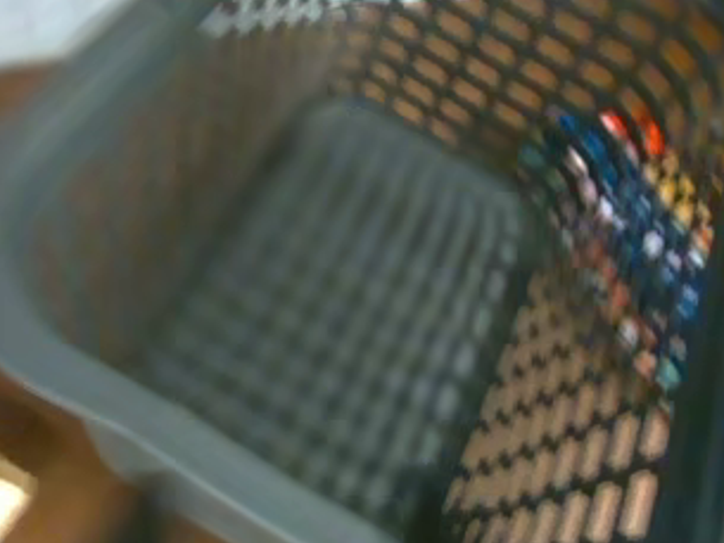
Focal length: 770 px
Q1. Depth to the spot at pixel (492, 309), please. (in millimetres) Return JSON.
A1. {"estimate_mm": 603}

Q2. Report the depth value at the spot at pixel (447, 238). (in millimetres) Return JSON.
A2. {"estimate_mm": 622}

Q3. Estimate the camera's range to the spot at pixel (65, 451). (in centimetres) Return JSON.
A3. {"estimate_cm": 48.1}

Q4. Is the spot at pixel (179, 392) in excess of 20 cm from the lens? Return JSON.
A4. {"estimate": true}

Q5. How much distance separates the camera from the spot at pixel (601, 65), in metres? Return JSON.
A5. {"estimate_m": 0.537}

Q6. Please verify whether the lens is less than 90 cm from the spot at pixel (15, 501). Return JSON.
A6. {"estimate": true}

